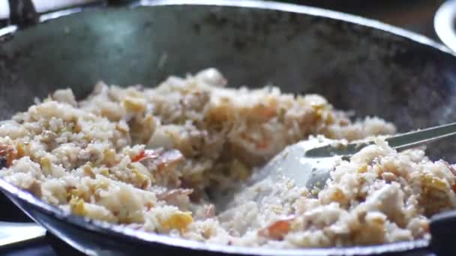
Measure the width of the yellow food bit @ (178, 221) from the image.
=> 0.014 meters
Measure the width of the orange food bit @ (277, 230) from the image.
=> 0.012 meters
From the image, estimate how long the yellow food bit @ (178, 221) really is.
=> 0.021 meters
